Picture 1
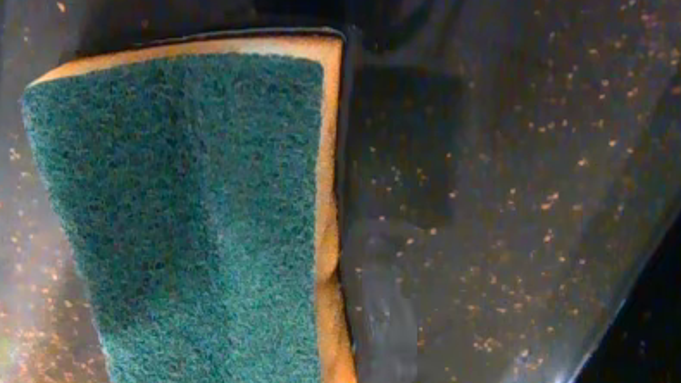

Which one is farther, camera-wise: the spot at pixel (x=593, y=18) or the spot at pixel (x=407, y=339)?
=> The spot at pixel (x=407, y=339)
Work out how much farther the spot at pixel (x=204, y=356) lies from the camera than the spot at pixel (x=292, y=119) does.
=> Roughly 2.3 centimetres
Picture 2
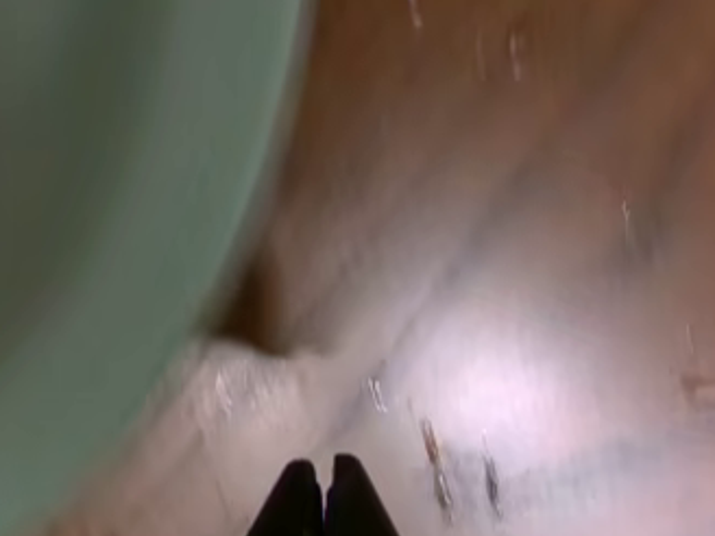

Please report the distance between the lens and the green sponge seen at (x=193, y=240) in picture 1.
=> Roughly 10.5 centimetres
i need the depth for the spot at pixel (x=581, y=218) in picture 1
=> Roughly 13.7 centimetres
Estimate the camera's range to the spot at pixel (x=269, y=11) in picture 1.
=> Roughly 11.7 centimetres
